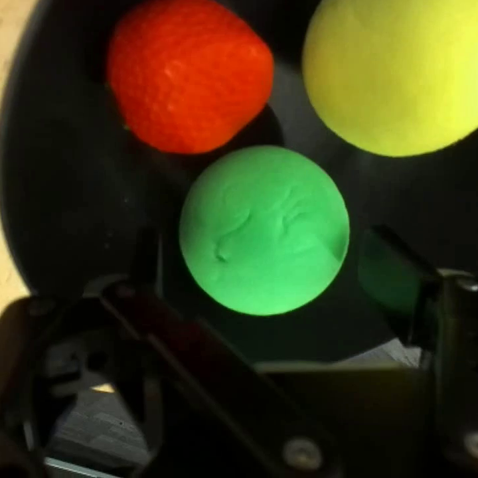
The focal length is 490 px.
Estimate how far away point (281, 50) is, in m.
0.167
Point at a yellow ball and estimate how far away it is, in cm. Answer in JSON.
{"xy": [411, 62], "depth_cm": 12.2}
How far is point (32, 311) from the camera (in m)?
0.108
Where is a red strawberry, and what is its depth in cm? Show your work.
Position in the image: (190, 62)
Edge pixels: (107, 76), (272, 76)
Apparent span = 272 − 107 = 165 px
Physical span ≈ 4.4 cm
Distance = focal length × physical span ÷ apparent span = 490 × 4.4 ÷ 165 = 13.1 cm
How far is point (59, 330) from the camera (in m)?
0.104
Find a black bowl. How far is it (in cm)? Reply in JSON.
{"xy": [468, 200], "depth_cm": 18.4}
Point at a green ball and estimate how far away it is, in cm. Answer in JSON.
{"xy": [264, 218], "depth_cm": 14.9}
